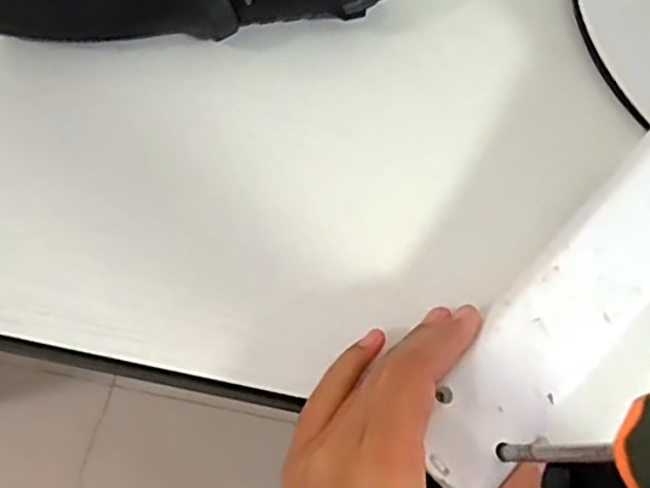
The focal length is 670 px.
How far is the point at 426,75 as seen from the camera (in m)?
0.332

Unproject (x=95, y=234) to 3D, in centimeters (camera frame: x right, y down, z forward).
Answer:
(-9.7, -0.4, 28.1)

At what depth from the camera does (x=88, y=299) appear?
0.268m

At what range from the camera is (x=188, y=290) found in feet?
0.916

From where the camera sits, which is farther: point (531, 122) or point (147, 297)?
point (531, 122)

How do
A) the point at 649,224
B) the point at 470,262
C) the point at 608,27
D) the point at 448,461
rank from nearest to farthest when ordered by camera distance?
the point at 448,461 < the point at 649,224 < the point at 470,262 < the point at 608,27

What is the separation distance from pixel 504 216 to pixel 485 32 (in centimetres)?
10.4

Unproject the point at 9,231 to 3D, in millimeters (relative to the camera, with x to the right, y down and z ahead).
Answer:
(-132, -5, 279)

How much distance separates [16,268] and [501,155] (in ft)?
0.714

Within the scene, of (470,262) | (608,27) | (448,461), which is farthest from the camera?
(608,27)

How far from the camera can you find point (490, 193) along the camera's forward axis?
0.306m

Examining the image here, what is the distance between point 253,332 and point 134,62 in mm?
139

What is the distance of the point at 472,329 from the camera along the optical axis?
0.794 feet

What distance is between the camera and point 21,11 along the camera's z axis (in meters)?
0.300

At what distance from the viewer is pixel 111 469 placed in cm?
96.1

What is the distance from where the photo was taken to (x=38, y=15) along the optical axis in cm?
30.3

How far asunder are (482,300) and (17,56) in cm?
24.4

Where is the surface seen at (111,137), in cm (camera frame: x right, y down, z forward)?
(-9.5, -4.8, 29.8)

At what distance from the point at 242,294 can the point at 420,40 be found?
16.0cm

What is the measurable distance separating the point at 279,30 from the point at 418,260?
0.437 ft

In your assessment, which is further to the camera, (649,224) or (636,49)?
(636,49)

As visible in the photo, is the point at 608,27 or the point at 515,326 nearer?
the point at 515,326

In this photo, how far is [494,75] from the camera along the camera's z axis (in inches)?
13.06
